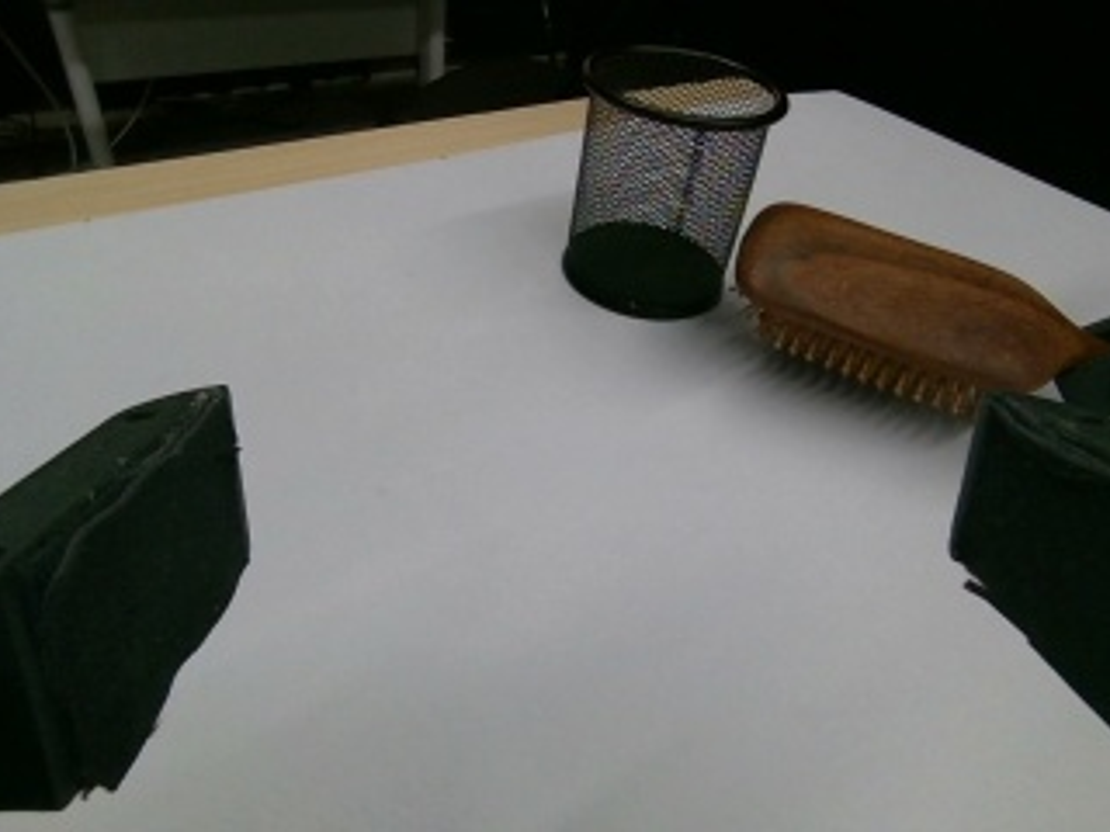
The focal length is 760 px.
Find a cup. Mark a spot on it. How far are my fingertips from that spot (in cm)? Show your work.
Where the fingertips would meet: at (619, 429), depth ~ 11.2 cm
Cup: at (667, 175), depth ~ 31.4 cm
Ahead = object depth - fingertip depth = 31.4 - 11.2 = 20.2 cm
Right of the fingertips ~ 3.8 cm
Down from the fingertips ~ -10.3 cm
Distance = sqrt(ahead**2 + right**2 + down**2) = sqrt(20.2**2 + 3.8**2 + (-10.3)**2) = 23.0 cm
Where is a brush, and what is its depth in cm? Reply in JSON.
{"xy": [903, 306], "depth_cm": 29.6}
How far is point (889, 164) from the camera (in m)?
0.547
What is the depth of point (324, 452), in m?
0.275
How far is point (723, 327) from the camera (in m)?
0.364
